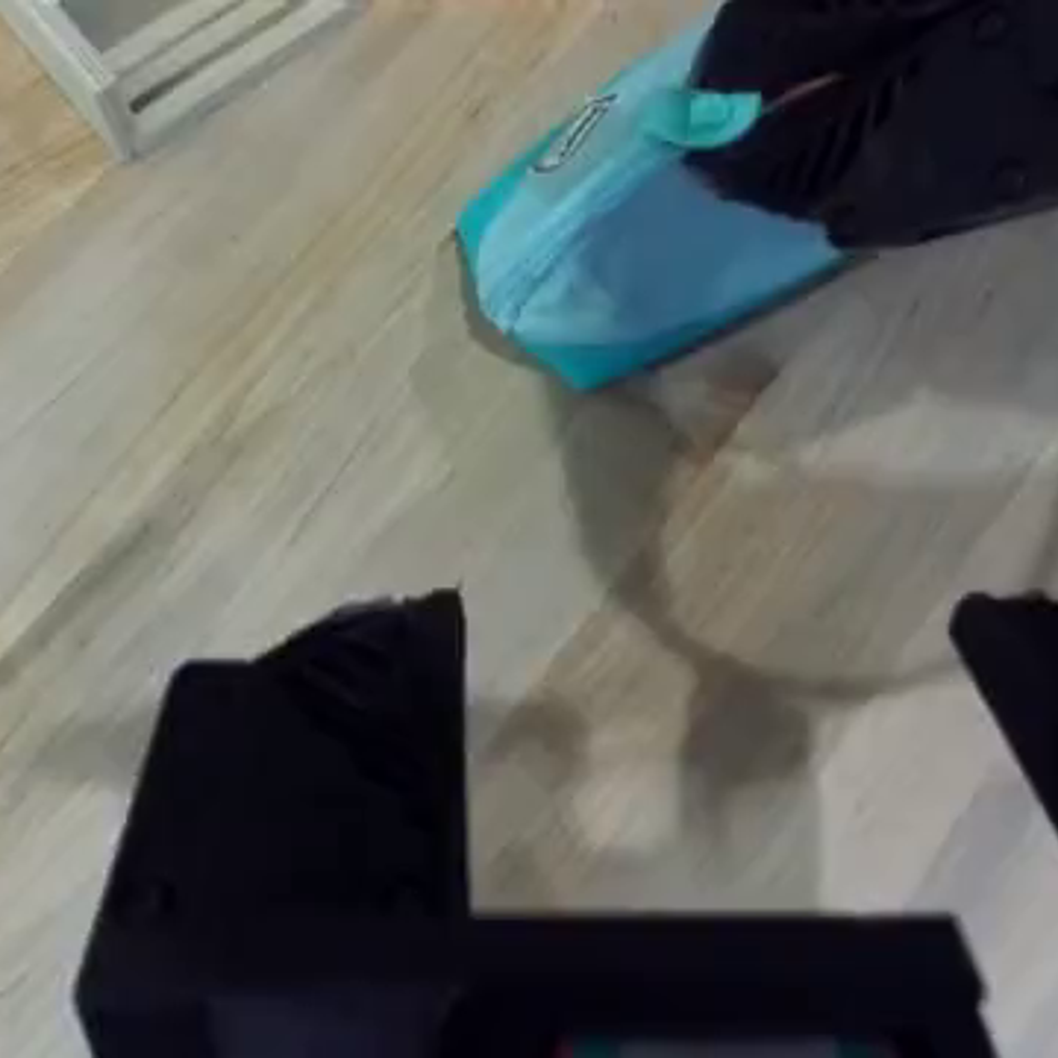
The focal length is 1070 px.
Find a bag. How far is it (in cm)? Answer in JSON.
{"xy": [633, 242], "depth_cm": 31.4}
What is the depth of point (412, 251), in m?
0.378
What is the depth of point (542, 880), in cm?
33.7
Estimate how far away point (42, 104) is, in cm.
37.7
